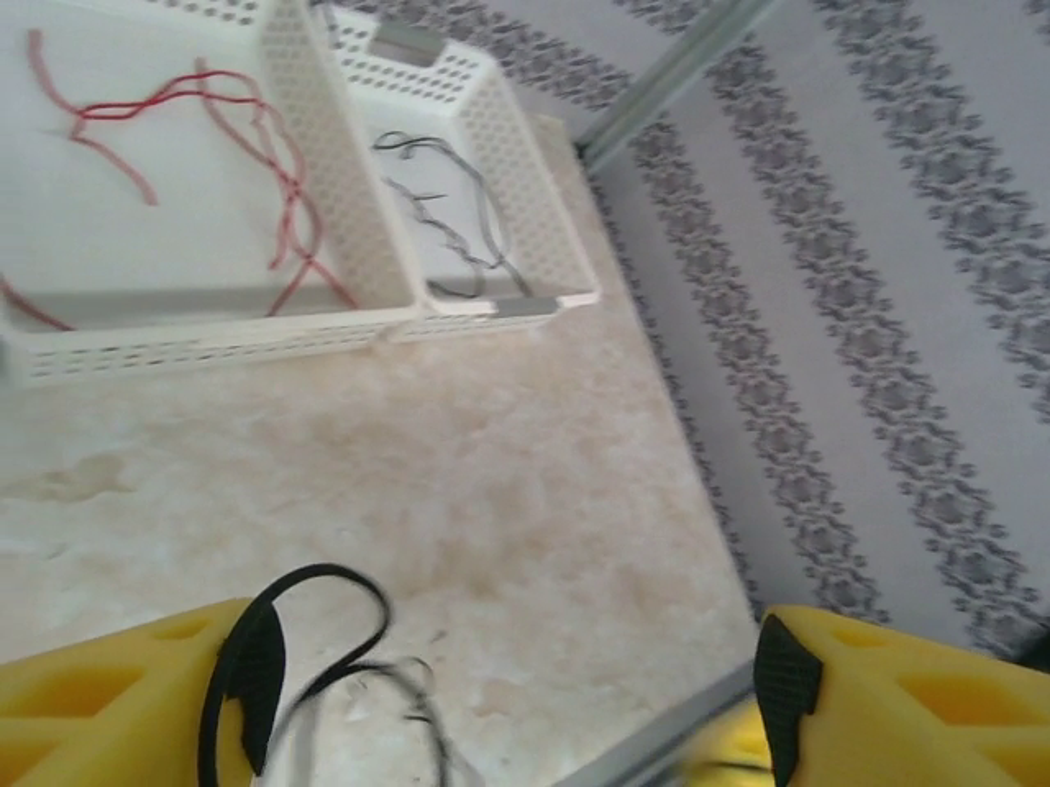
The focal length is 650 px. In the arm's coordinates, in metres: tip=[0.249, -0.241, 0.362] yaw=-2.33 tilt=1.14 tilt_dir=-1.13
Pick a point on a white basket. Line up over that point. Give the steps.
White basket: pixel (166, 286)
Where the gripper would land: (88, 744)
Error right in the image ≈ -0.042 m (measured in the arm's xy plane; from this camera angle, the point appears right of the landing spot)
Error up in the image ≈ 0.276 m
Image right, in the arm's axes = (cos(yaw), sin(yaw)) = (cos(-2.33), sin(-2.33)) = (-0.688, -0.725)
Image up, in the arm's axes = (-sin(yaw), cos(yaw)) = (0.725, -0.688)
Move = error right × image right + error up × image up = -0.042 × (-0.688, -0.725) + 0.276 × (0.725, -0.688) = (0.229, -0.159) m
Goal = tip + move = (0.249, -0.241) + (0.229, -0.159) = (0.478, -0.400) m
Distance to move = √(0.229² + (-0.159)²) = 0.279 m
Lined up before moving (within 0.02 m)? 0.279 ≥ 0.02, so no
